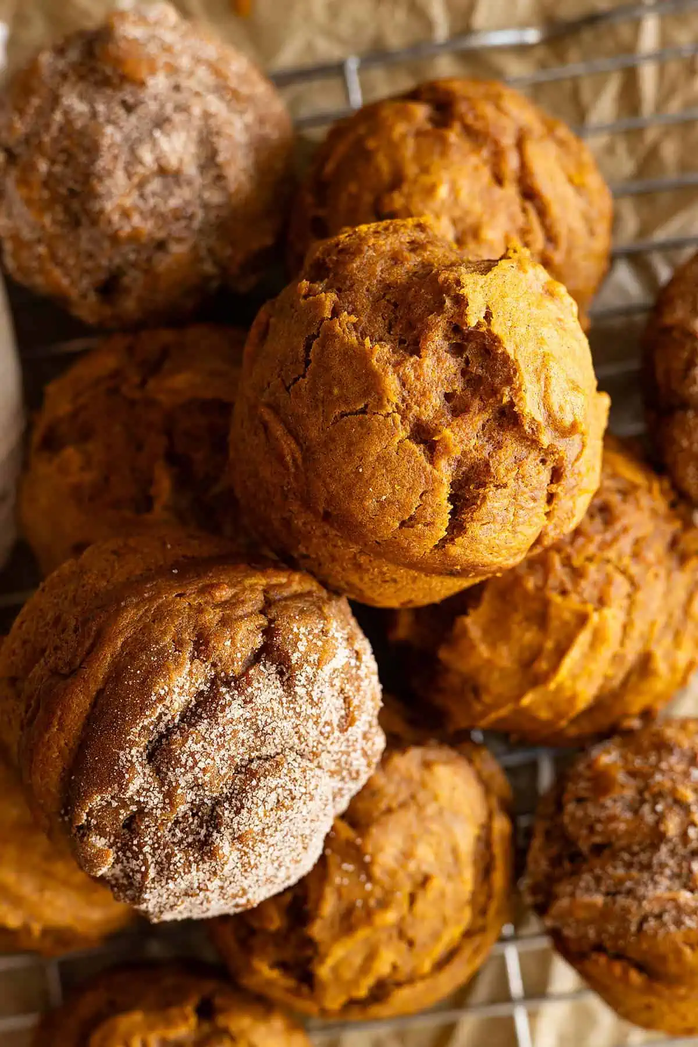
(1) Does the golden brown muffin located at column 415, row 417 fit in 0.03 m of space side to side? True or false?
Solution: false
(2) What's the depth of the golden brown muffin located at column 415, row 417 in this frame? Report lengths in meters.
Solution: 0.256 m
